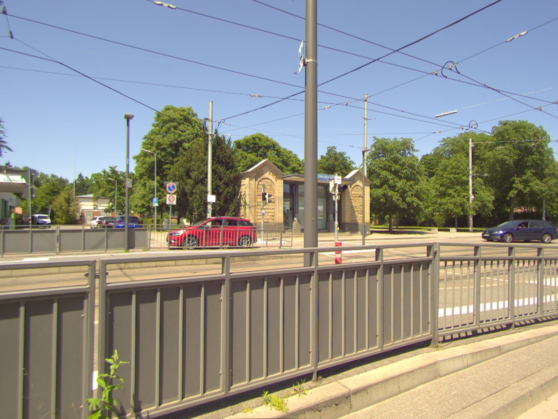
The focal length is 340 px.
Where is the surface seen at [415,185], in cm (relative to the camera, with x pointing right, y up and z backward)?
(1260, 214, -3205)

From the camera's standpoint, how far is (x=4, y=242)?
1027 centimetres

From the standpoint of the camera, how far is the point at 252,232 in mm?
16444

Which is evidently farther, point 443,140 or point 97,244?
point 443,140

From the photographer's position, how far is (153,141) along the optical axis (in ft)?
119

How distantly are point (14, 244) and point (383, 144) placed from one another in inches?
1220

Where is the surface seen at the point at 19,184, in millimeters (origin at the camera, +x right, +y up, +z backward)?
(-16372, 1515, -21273)

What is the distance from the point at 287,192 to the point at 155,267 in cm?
2245

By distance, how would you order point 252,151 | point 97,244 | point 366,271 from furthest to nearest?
point 252,151 > point 97,244 > point 366,271

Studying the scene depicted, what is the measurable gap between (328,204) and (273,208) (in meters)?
5.35

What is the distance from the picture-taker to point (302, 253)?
13372mm

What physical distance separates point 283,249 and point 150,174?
91.9ft

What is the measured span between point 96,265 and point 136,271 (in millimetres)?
1132

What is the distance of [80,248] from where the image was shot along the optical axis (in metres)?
11.4

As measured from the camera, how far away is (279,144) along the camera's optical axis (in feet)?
151

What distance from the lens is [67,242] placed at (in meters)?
11.2

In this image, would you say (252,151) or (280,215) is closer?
(280,215)

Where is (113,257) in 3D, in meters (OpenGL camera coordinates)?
(-4.62, -1.29, -9.43)

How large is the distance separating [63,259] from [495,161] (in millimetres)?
48960

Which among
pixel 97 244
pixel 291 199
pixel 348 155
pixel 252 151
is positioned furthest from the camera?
pixel 252 151

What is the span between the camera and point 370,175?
1335 inches

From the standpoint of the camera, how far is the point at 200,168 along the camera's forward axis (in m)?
23.2

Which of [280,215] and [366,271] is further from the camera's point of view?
[280,215]
